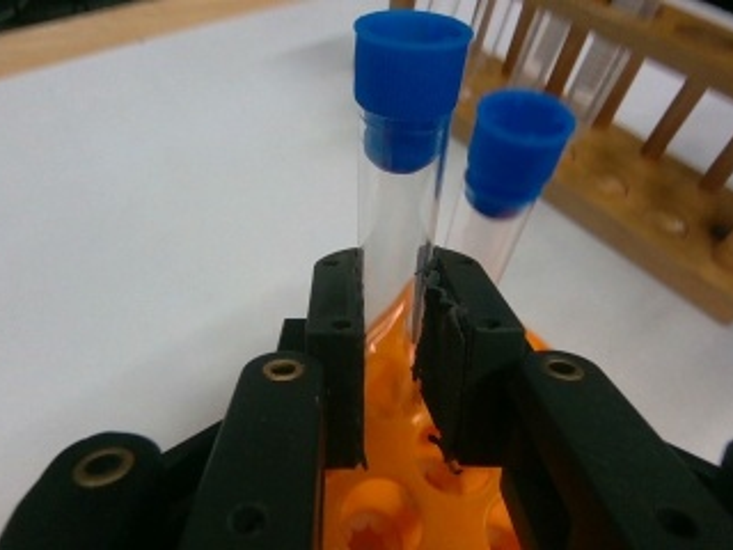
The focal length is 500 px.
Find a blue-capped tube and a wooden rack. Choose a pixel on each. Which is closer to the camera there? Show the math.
Blue-capped tube: at (525, 122), depth ~ 8.4 cm
Wooden rack: at (718, 244), depth ~ 20.7 cm
Depths: 8.4 < 20.7
Answer: blue-capped tube
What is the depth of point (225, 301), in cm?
19.6
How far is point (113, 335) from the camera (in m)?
0.184
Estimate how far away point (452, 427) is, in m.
0.081
